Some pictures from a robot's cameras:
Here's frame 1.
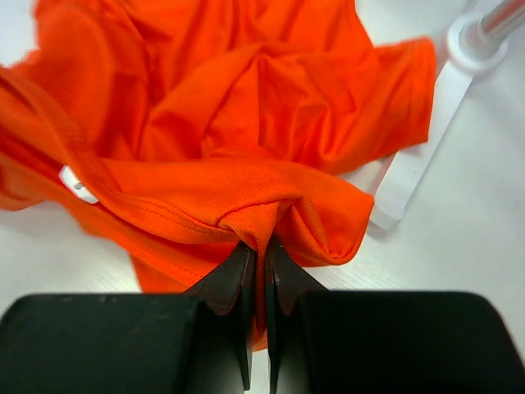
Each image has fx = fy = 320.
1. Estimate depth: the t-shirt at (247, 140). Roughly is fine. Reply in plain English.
The t-shirt at (247, 140) has a depth from the camera of 26cm.
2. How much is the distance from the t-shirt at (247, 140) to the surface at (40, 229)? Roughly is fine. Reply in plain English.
The estimated distance from the surface at (40, 229) to the t-shirt at (247, 140) is 20cm.
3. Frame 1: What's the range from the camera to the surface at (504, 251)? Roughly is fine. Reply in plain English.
The surface at (504, 251) is at a depth of 29cm.
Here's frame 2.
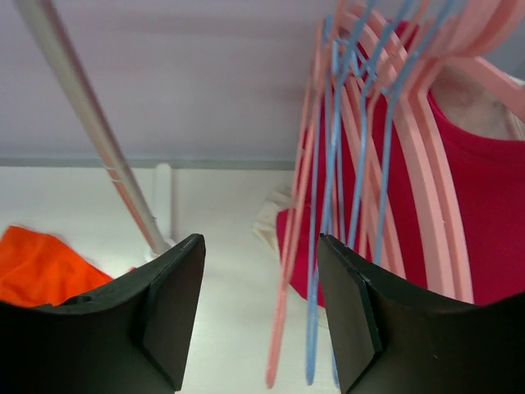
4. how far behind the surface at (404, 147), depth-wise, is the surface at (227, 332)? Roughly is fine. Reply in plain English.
Seen from the camera, the surface at (227, 332) lies further off than the surface at (404, 147) by about 27cm.
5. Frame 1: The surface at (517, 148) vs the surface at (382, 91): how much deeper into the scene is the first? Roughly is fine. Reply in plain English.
The camera's distance to the surface at (517, 148) is greater than its distance to the surface at (382, 91) by 4cm.
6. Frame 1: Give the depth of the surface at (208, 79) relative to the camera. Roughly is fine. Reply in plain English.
The camera sees the surface at (208, 79) at a depth of 27cm.
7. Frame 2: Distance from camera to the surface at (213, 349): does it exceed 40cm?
yep
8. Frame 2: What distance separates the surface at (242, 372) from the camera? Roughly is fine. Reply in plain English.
As far as I can tell, the surface at (242, 372) is 47cm from the camera.
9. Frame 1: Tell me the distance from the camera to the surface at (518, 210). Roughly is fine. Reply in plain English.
Measured from the camera, the surface at (518, 210) is 29cm away.
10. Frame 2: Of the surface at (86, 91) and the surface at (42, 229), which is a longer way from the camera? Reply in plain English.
When the surface at (86, 91) and the surface at (42, 229) are compared by camera distance, the farther is the surface at (42, 229).
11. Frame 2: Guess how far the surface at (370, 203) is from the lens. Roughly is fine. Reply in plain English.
The range from the camera to the surface at (370, 203) is 30cm.
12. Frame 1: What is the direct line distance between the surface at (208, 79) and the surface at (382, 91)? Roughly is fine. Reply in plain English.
The distance of the surface at (208, 79) from the surface at (382, 91) is about 14cm.
